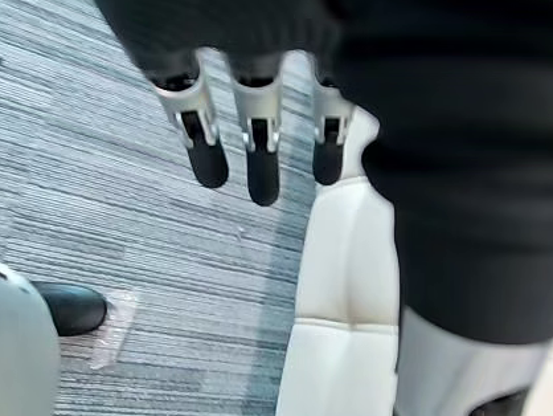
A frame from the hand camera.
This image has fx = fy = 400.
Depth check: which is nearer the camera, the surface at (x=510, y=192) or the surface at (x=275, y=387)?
surface at (x=510, y=192)

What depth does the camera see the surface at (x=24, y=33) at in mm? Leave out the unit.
619

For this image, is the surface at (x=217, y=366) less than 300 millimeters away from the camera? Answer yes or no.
No.

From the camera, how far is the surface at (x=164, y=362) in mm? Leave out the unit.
562

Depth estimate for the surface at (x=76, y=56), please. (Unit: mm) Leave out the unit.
632

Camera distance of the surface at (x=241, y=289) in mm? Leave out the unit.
622

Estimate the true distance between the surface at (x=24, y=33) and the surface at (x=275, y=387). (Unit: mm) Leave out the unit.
615

